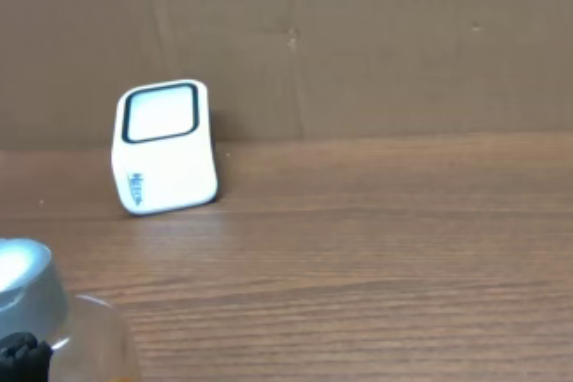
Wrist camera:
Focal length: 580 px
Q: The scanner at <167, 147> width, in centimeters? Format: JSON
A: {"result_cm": 9}
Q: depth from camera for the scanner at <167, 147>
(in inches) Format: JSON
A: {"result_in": 20}
